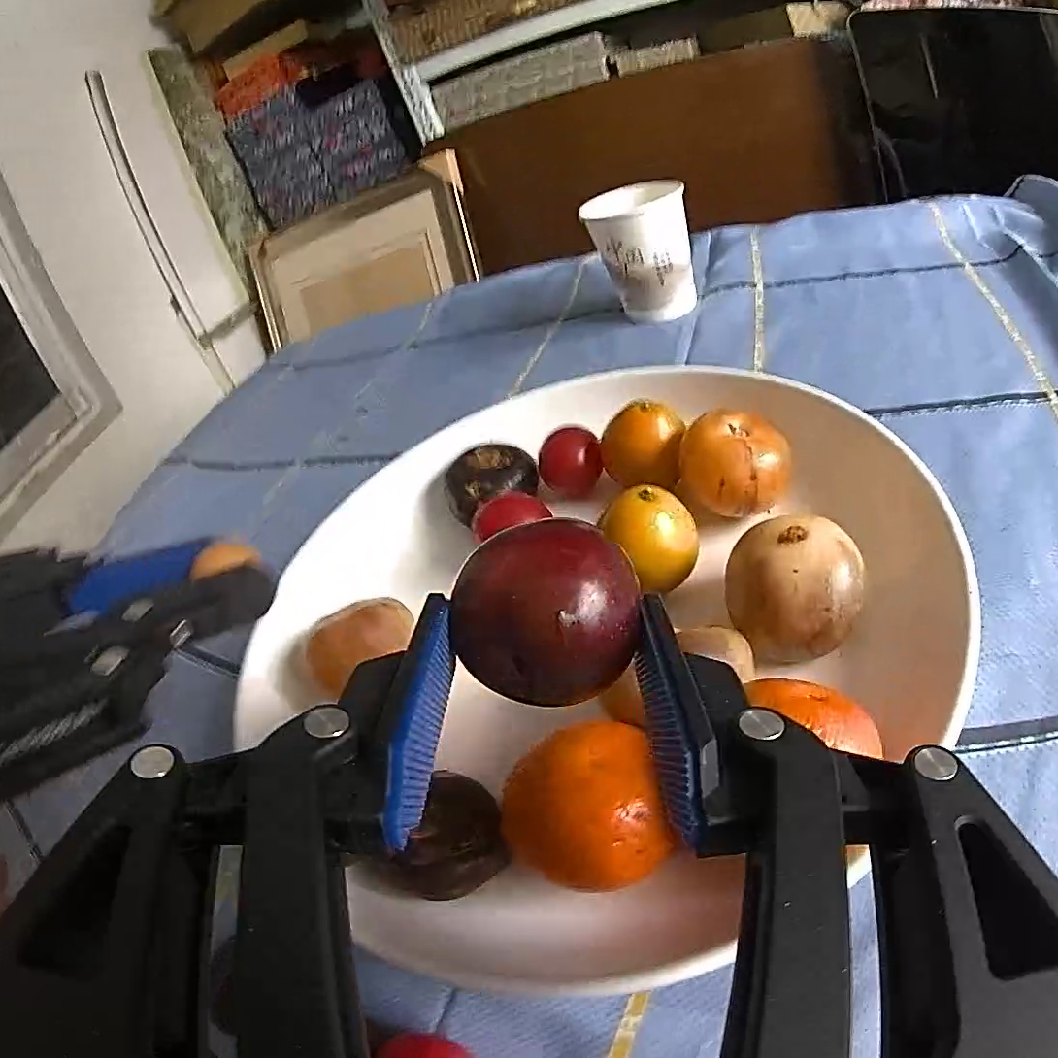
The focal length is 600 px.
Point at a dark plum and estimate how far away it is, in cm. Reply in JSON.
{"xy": [548, 610], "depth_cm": 10.8}
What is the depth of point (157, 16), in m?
1.05
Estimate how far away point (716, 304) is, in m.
0.39
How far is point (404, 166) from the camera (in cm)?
131.1
